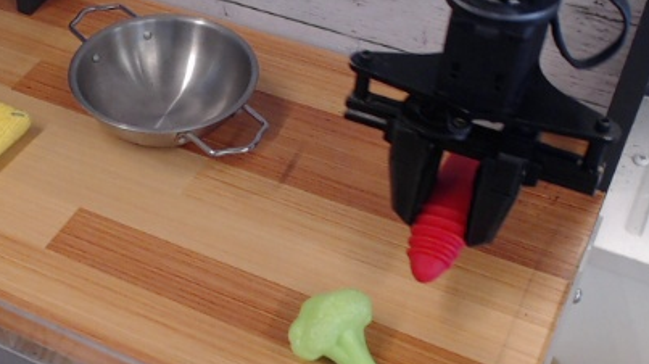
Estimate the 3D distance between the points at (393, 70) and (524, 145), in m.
0.057
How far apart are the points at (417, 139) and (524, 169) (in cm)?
4.1
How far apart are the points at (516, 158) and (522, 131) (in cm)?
1.3
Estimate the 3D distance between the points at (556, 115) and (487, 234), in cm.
5.8
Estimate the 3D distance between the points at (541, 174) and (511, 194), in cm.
1.4
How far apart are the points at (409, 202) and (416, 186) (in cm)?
1.0
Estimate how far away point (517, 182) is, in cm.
37.2
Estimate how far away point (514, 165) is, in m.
0.368
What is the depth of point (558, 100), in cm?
36.9
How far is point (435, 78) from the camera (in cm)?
38.0
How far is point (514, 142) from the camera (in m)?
0.372
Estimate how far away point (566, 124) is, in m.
0.358
